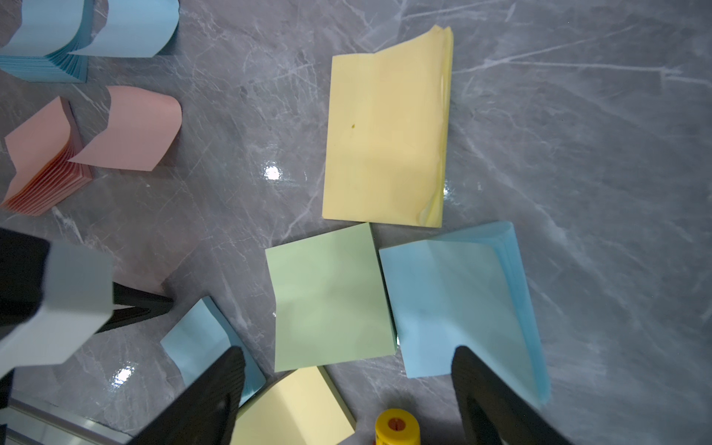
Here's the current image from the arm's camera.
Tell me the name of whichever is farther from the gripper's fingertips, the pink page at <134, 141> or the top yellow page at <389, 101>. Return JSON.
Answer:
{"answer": "pink page"}
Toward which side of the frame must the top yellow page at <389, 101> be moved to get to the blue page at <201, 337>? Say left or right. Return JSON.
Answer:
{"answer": "left"}
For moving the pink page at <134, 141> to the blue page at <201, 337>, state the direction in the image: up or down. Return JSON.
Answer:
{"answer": "down"}
